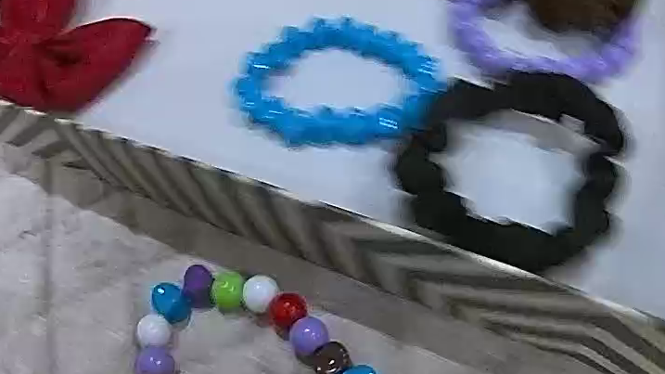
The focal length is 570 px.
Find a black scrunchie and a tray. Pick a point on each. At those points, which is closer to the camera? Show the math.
Black scrunchie: pixel (551, 96), depth ≈ 15.1 cm
Tray: pixel (633, 331), depth ≈ 10.2 cm
Compare the depths: 10.2 < 15.1
Closer to the camera: tray
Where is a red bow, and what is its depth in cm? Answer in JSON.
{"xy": [45, 67], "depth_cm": 19.1}
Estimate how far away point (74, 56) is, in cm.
19.5
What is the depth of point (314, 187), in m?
0.16
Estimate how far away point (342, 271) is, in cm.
14.6
